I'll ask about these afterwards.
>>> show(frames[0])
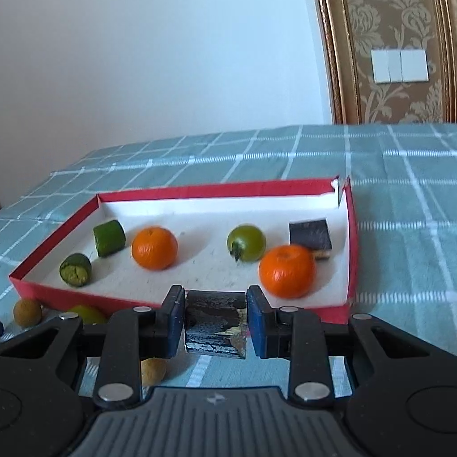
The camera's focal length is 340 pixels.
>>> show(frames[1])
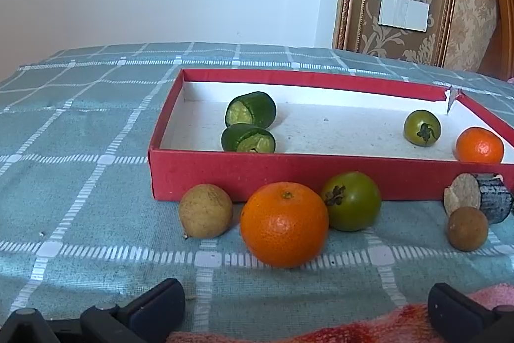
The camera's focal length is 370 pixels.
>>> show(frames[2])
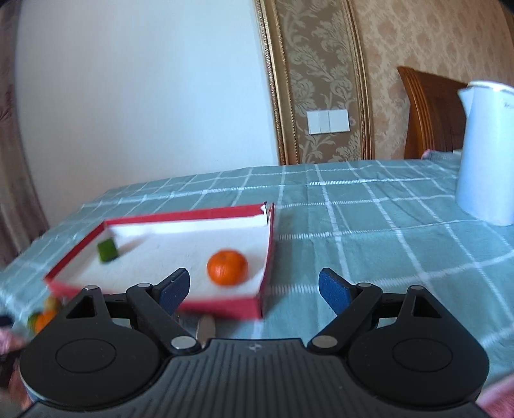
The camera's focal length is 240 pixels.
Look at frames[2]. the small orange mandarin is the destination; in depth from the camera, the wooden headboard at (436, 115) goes closer
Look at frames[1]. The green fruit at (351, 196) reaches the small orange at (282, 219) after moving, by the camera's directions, 3.4 centimeters left, 1.0 centimeters down and 3.2 centimeters back.
